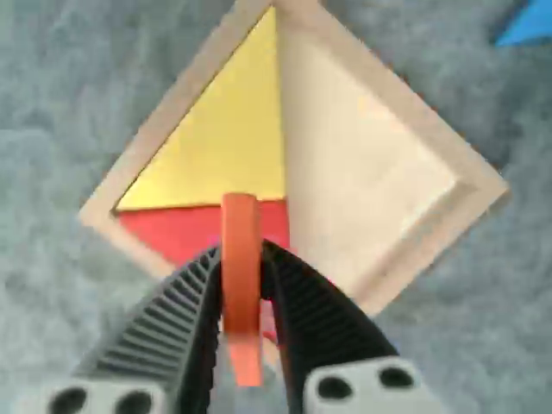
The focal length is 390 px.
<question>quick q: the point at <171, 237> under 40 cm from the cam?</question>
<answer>yep</answer>
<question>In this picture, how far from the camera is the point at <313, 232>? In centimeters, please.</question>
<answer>Roughly 16.3 cm.</answer>
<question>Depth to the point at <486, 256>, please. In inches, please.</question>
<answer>Its depth is about 6.4 in.</answer>
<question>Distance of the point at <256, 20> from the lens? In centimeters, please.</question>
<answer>That's 13.8 cm.</answer>
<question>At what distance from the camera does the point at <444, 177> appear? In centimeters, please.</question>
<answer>It's about 15.5 cm away.</answer>
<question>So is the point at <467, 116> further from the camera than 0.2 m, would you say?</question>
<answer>nope</answer>
